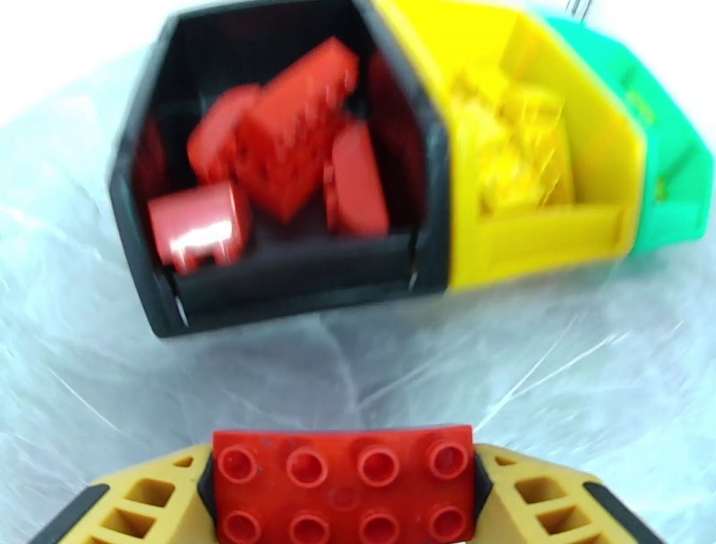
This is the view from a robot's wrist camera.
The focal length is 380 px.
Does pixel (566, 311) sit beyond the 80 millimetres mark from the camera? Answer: Yes
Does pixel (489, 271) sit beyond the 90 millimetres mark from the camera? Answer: Yes
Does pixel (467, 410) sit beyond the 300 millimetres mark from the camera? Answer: No
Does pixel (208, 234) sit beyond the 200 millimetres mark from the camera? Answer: No
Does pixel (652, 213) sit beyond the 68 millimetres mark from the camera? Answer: Yes
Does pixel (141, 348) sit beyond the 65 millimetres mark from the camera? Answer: Yes
